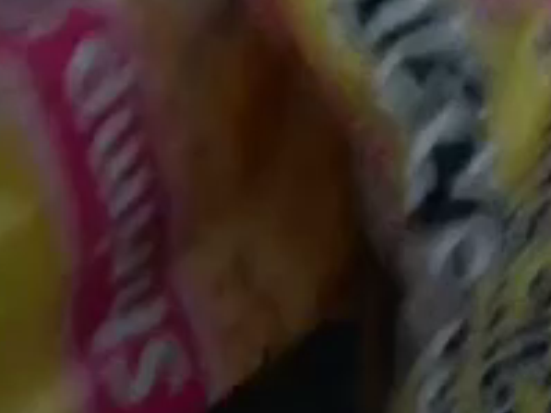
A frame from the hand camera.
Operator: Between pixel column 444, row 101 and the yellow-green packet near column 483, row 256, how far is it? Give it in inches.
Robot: 0.7 inches
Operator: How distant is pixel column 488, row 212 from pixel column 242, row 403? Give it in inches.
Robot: 1.6 inches
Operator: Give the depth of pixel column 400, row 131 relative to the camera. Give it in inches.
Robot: 3.8 inches
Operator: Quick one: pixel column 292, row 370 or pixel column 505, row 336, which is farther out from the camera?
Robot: pixel column 505, row 336
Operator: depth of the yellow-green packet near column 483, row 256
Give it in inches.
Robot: 4.1 inches
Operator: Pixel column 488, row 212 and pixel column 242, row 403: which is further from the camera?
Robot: pixel column 488, row 212
